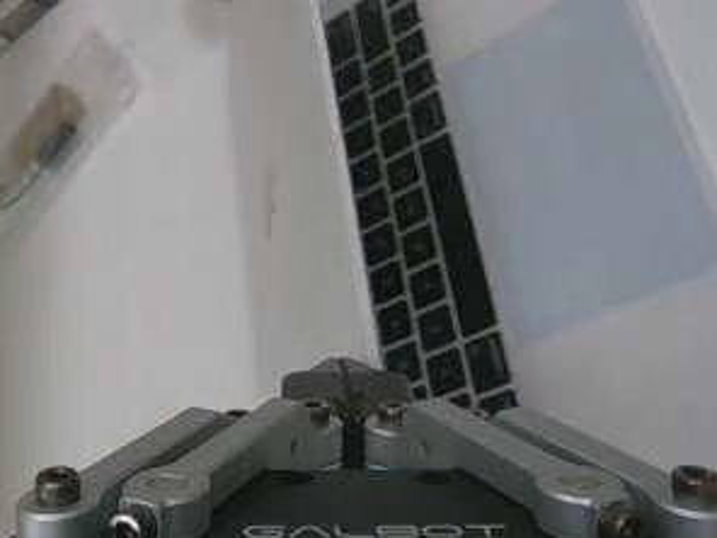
Tell me the distance between the camera and point (134, 272).
1: 54.7 cm 2: 37.1 cm
1
Find the depth of point (584, 95).
1: 98.3 cm 2: 61.5 cm 3: 24.1 cm 4: 38.5 cm
4
Determine whether point (393, 64) is positioned farther from the camera than point (674, 386).
1: Yes 2: No
1
Point (388, 224) is it farther from camera than point (1, 498)?
1: No 2: Yes
1
